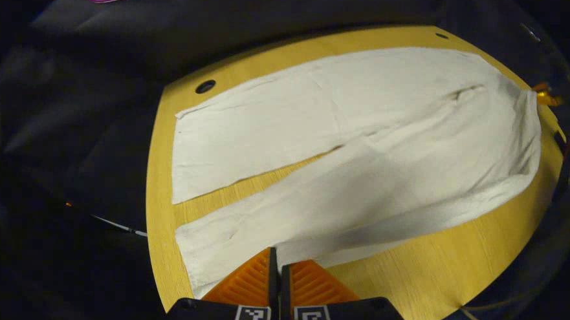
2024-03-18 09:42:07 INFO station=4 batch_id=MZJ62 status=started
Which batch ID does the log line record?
The log line records batch ID MZJ62.
For my depth test, please say which of the spot at (442, 218) and the spot at (315, 120) is the farther object.
spot at (315, 120)
The spot at (185, 225) or the wooden table located at (423, 265): which one is farther away from the camera?
spot at (185, 225)
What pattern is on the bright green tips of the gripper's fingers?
The gripper's fingertips are orange, not green, and they have ridges.
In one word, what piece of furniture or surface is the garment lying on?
Table
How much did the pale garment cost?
The photo can't show what the garment cost.
